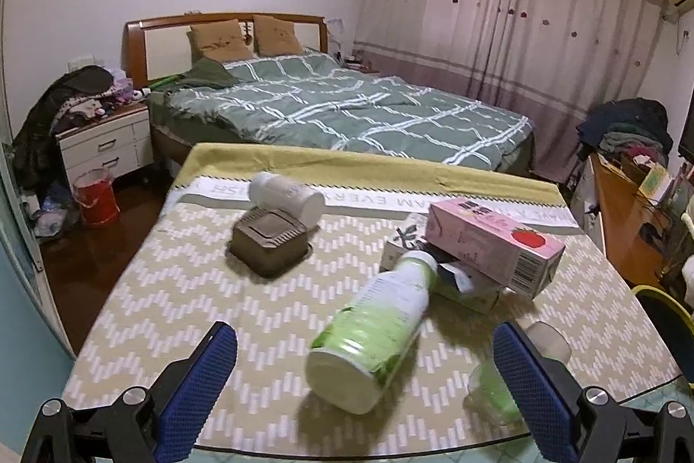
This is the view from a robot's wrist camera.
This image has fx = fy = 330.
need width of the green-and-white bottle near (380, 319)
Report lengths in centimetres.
4.9 cm
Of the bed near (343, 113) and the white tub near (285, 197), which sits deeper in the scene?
the bed
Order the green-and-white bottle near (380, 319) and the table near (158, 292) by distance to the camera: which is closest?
the green-and-white bottle
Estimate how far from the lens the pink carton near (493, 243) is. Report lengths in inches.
10.3 in
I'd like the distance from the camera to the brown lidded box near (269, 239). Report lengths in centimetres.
30.1 cm
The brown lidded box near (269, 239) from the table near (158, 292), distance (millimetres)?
118 mm
